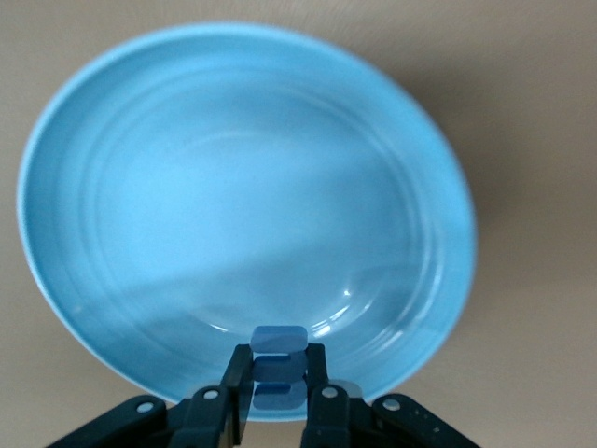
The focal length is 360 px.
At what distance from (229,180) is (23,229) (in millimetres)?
90

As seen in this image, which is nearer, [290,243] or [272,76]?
[272,76]

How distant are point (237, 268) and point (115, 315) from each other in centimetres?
7.0

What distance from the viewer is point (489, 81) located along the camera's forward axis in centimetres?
14.4

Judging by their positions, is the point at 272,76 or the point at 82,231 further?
the point at 82,231

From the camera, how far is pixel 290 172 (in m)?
0.156

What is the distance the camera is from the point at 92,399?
24.4 cm

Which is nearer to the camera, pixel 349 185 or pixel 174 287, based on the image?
pixel 349 185

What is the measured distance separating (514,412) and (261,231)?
0.654 ft

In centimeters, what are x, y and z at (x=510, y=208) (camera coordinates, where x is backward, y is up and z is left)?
(-16.7, 0.9, -9.7)

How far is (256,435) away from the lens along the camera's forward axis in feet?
0.821

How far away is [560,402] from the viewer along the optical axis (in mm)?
221

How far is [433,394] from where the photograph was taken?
223mm

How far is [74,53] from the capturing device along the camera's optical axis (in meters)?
0.148

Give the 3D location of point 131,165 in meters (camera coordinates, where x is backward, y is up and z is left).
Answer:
(-0.157, 0.027, 0.074)

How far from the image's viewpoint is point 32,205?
0.152 meters

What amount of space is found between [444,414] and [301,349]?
14.2 centimetres
